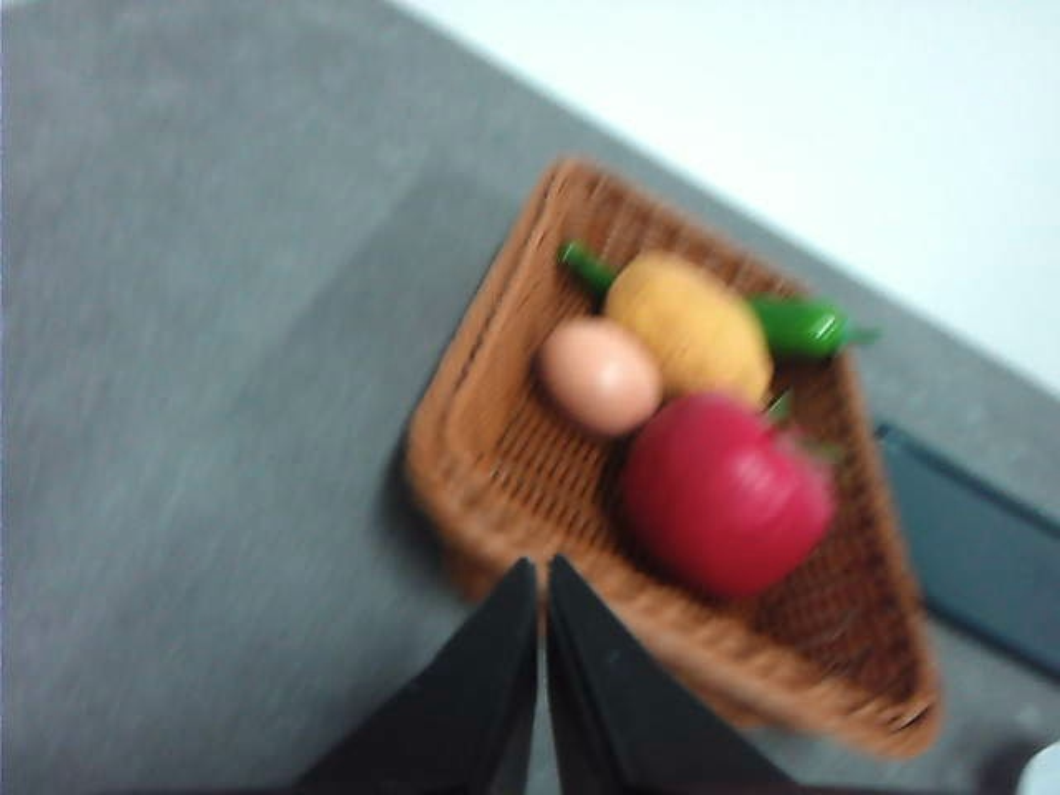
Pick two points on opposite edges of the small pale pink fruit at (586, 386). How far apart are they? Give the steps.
True size ≈ 4.5 cm
Endpoints: (561, 412), (633, 341)
Size in pixels = √((633 - 561)² + (412 - 341)²) = 101 px
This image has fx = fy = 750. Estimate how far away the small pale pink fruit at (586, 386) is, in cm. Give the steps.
Distance from the camera = focal length × true size / size in pixels = 750 × 4.5 / 101 = 33.4 cm
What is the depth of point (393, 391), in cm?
31.5
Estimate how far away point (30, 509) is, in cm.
21.2
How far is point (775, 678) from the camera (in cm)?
21.9
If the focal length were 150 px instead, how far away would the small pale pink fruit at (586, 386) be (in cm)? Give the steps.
Distance from the camera = focal length × true size / size in pixels = 150 × 4.5 / 101 = 6.7 cm
